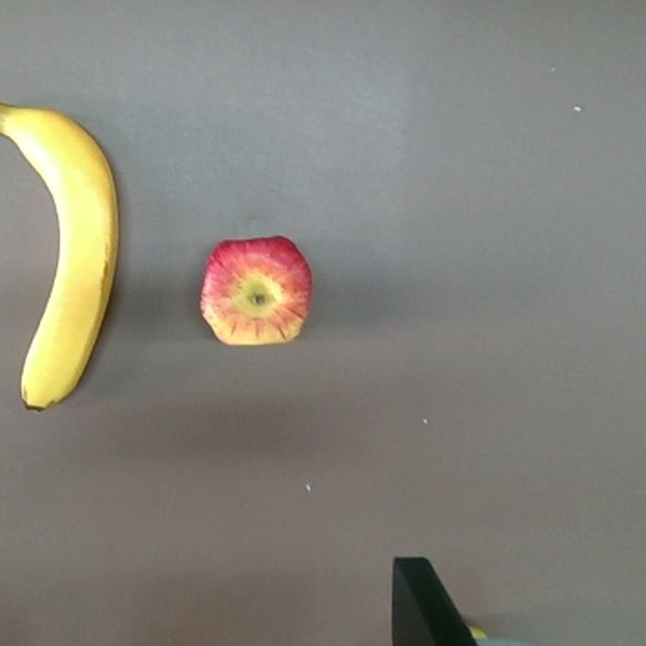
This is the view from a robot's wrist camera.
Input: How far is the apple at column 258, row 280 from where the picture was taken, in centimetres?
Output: roughly 39.3 centimetres
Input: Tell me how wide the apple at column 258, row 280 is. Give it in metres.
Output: roughly 0.061 metres
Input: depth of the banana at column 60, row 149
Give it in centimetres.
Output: roughly 41.0 centimetres
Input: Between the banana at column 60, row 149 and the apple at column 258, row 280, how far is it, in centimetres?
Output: roughly 13.9 centimetres
